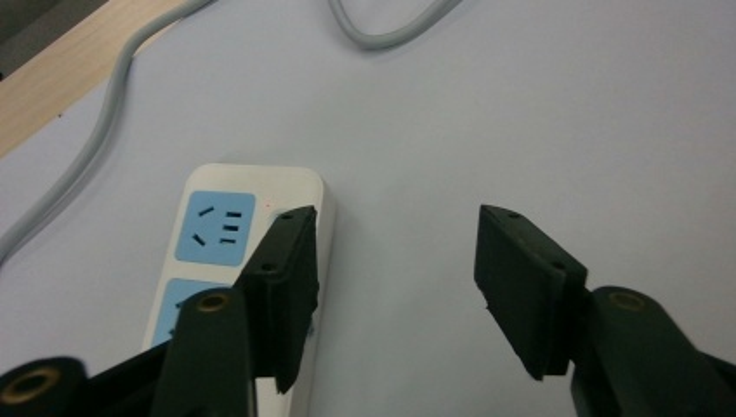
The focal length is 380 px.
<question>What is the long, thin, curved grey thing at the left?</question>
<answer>A cable</answer>
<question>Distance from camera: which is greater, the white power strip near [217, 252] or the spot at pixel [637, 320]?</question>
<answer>The white power strip near [217, 252].</answer>
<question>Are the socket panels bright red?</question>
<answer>No, they're light blue.</answer>
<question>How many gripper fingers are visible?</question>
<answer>Two</answer>
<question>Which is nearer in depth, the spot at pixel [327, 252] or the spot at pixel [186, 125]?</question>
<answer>The spot at pixel [327, 252].</answer>
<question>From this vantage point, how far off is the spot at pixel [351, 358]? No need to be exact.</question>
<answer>17 cm.</answer>
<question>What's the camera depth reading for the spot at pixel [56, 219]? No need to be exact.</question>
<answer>23 cm.</answer>
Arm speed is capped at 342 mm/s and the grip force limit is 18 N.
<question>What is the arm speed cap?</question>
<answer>342 mm/s</answer>
